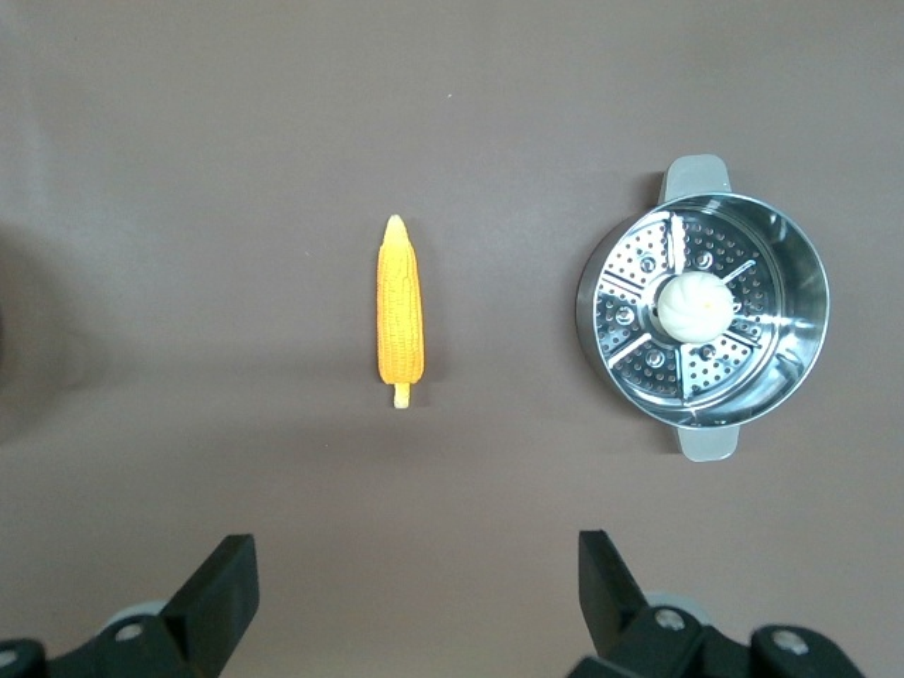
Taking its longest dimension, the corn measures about 21.0 centimeters.
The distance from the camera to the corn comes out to 58.5 centimeters.
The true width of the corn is 4.7 centimeters.
